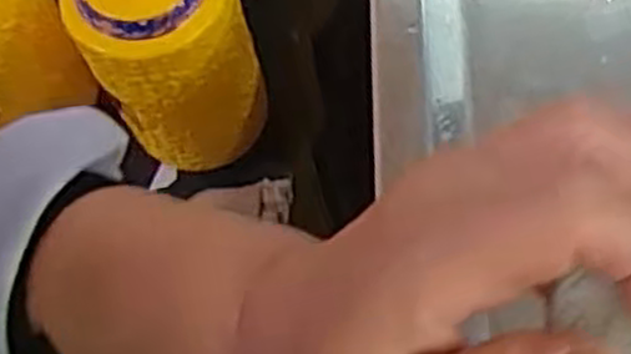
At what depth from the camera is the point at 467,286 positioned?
20.6 cm

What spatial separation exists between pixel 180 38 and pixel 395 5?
11.4 centimetres

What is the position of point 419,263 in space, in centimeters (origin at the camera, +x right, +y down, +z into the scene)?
(2.4, 2.0, 20.9)

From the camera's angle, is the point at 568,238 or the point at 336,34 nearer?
the point at 568,238

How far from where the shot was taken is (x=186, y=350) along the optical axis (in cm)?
28.2

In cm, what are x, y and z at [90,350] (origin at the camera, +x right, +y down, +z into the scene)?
(-7.1, 5.6, 30.5)

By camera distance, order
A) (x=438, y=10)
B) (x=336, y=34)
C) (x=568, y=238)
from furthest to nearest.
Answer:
(x=336, y=34) > (x=438, y=10) > (x=568, y=238)

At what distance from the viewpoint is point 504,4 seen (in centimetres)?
45.7

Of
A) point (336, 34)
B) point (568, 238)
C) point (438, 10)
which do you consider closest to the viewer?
point (568, 238)

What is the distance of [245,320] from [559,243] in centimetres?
10.5

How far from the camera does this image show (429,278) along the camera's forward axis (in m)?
0.21

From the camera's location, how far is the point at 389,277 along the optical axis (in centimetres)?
21.3

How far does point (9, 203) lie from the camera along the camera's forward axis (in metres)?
0.31

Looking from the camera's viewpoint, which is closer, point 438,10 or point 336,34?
point 438,10

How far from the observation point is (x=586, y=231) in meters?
0.19

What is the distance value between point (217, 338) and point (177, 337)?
1.7 centimetres

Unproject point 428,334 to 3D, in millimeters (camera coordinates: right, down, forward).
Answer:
(26, 37, 215)

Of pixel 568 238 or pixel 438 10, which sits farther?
pixel 438 10

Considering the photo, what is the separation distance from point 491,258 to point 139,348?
0.445 feet

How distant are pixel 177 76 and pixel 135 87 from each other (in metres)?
0.02

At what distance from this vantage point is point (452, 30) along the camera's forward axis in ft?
1.47

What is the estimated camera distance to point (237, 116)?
1.878ft

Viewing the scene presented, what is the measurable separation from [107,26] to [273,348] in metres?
0.28
